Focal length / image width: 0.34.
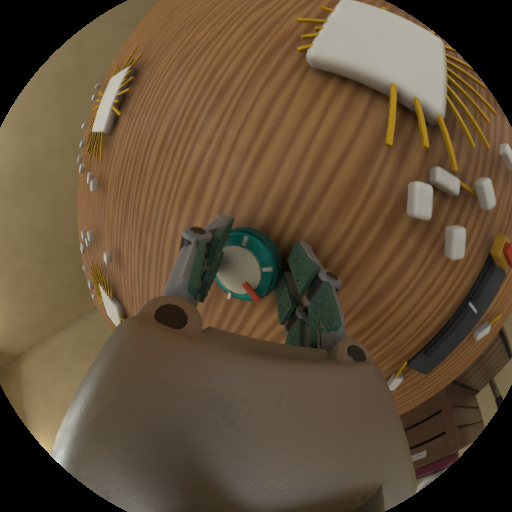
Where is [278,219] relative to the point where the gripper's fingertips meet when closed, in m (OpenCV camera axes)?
(0.020, -0.039, 0.017)

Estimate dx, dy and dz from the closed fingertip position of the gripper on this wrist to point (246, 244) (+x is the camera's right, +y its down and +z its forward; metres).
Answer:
(-0.007, -0.016, 0.009)

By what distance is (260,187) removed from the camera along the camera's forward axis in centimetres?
14.3

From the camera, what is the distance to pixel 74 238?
1.063 metres

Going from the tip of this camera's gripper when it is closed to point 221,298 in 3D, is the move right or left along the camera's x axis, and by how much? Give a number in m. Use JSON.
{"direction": "left", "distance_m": 0.041}

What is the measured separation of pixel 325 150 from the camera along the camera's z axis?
0.371 feet

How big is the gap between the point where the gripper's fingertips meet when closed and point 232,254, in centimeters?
2.3

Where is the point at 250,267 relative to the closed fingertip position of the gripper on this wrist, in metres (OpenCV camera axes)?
(-0.004, 0.002, 0.009)

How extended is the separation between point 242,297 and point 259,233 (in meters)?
0.061

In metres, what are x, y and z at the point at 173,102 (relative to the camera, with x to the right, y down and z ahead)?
(-0.107, -0.198, 0.142)

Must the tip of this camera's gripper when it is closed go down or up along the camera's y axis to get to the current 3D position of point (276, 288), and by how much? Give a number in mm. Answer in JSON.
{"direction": "down", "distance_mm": 21}

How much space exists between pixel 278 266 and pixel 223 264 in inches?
1.84

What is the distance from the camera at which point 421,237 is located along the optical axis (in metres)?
0.100

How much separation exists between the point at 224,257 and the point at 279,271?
0.048 metres

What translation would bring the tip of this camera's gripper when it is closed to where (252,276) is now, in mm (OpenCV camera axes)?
(-2, 9, 11)

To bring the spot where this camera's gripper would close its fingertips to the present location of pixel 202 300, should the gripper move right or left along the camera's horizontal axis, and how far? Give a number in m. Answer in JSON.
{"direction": "left", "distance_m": 0.035}

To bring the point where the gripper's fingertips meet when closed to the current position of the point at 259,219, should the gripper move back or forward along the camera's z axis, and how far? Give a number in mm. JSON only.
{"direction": "forward", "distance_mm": 24}

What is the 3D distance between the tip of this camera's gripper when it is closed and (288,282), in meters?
0.030

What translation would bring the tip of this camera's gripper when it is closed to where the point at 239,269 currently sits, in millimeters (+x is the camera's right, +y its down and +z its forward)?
(-13, 4, 12)

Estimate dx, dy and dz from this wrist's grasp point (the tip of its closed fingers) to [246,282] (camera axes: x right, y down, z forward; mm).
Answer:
(-7, 15, 12)
